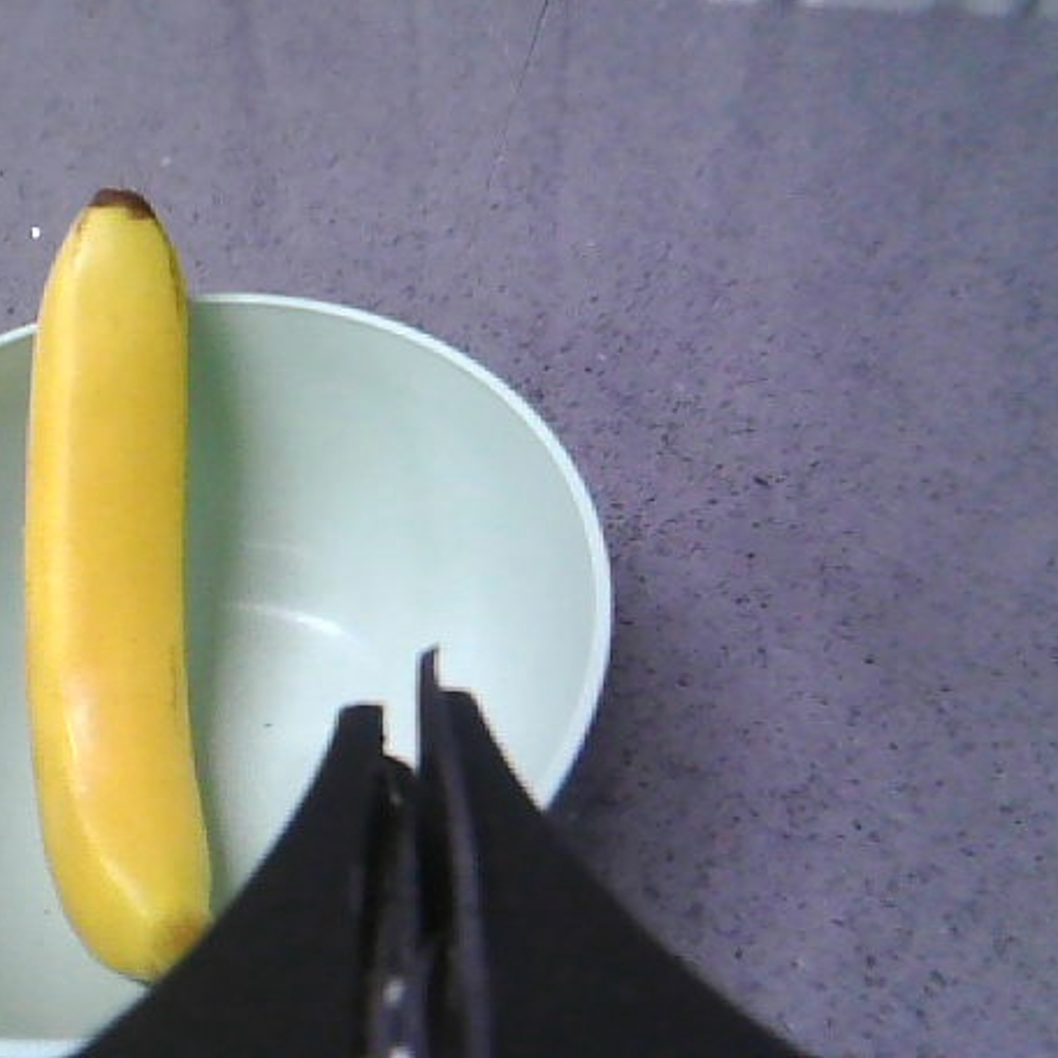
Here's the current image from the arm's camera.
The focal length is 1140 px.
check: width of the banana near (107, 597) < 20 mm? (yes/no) no
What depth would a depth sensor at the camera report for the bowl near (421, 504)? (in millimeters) 319
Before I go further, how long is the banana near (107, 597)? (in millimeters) 182
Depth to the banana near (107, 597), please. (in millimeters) 282
